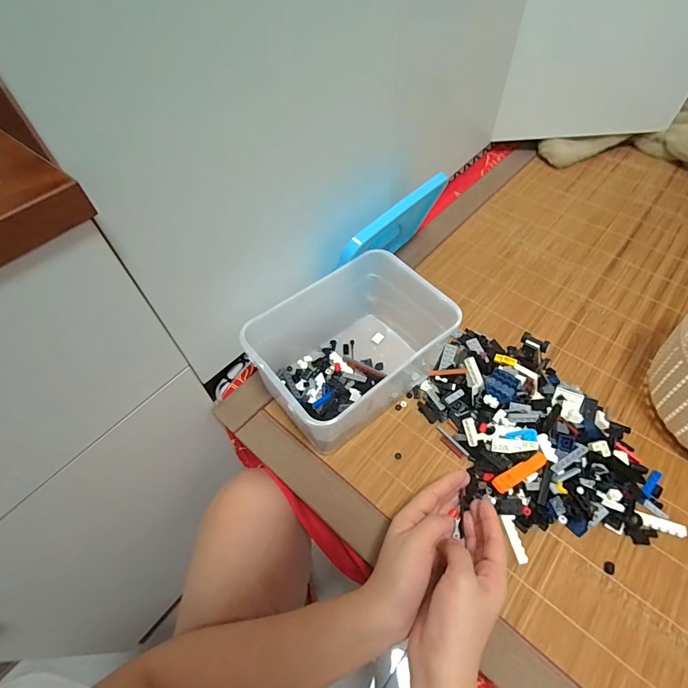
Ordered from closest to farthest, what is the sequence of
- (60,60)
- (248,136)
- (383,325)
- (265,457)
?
(60,60) → (248,136) → (265,457) → (383,325)

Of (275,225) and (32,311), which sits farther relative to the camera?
(275,225)

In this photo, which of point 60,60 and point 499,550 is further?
point 499,550

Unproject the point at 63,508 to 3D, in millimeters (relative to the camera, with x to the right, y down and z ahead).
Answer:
(-277, 162, 387)

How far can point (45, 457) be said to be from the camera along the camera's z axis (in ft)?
1.193

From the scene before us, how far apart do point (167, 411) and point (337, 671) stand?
0.296 metres

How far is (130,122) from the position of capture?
0.304 m

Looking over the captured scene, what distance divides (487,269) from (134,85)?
0.531m

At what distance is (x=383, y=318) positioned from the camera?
1.889 ft

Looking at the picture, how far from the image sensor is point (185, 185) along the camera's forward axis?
37.7 centimetres

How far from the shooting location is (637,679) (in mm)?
334

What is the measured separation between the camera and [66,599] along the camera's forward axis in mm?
432

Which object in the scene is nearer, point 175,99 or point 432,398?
point 175,99

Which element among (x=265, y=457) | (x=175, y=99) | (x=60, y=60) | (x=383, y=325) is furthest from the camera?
(x=383, y=325)

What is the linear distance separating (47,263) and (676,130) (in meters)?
1.090

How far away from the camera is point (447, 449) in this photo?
465 millimetres

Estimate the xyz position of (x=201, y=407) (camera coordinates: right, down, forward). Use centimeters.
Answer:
(-17.0, 7.6, 46.7)

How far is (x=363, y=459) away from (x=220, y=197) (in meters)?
0.336

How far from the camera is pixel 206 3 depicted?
338 millimetres

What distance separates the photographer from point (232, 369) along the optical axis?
1.762 ft

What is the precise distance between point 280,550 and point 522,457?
0.292 meters

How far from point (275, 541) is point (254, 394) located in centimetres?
17.6

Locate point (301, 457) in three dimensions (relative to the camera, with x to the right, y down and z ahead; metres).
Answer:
(-0.051, 0.135, 0.467)
